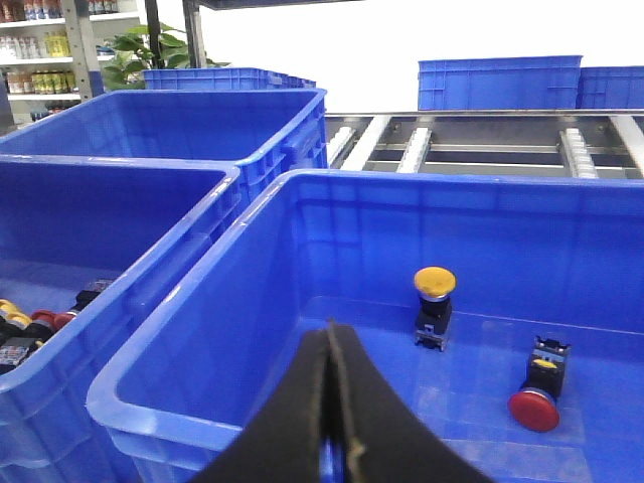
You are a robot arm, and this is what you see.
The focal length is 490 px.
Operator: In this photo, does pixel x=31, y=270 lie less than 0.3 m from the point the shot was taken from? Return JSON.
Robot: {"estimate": false}
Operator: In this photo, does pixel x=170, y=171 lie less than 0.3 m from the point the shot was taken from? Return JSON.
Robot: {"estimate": false}
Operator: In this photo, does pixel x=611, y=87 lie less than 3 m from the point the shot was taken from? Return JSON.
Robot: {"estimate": true}
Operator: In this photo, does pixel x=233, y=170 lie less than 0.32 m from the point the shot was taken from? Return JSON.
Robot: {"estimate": false}
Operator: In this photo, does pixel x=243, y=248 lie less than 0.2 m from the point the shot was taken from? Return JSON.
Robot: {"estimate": false}
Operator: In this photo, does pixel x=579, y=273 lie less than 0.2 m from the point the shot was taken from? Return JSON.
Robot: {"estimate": false}
